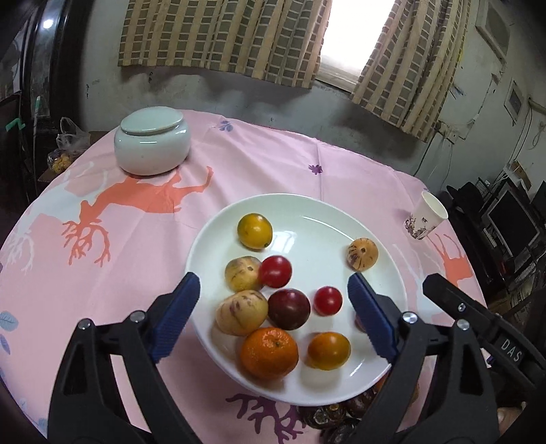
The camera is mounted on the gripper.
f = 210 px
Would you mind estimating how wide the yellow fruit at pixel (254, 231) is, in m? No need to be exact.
0.04m
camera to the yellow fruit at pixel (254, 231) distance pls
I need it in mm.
225mm
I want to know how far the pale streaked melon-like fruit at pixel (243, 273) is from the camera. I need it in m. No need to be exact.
0.19m
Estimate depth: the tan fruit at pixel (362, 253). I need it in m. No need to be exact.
0.24m
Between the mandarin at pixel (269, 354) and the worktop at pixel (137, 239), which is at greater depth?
The worktop
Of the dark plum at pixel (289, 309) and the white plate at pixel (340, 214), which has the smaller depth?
The dark plum
